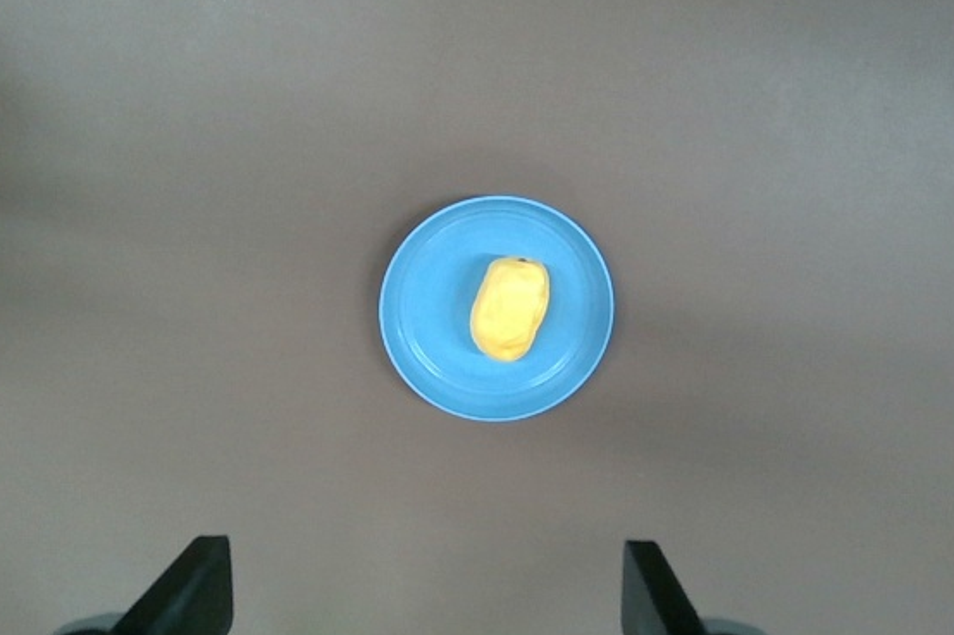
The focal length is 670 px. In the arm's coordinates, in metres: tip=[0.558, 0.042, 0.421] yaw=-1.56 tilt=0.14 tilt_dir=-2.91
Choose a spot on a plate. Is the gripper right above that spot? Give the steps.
Plate: pixel (436, 271)
Spot straight below the gripper: (444, 262)
Gap right in the picture ≈ -0.007 m
Gap up in the picture ≈ -0.007 m
Picture right, in the arm's axes = (cos(yaw), sin(yaw)) = (cos(-1.56), sin(-1.56)) = (0.011, -1.000)
Picture up, in the arm's axes = (-sin(yaw), cos(yaw)) = (1.000, 0.011)
Move = gap right * picture right + gap up * picture up = -0.007 * (0.011, -1.000) + (-0.007) * (1.000, 0.011) = (-0.007, 0.007) m
New position = tip + move = (0.558, 0.042) + (-0.007, 0.007) = (0.551, 0.049) m
Distance to move = sqrt((-0.007)^2 + 0.007^2) = 0.010 m
Lined up (within 0.02 m)? 0.010 < 0.02, so yes
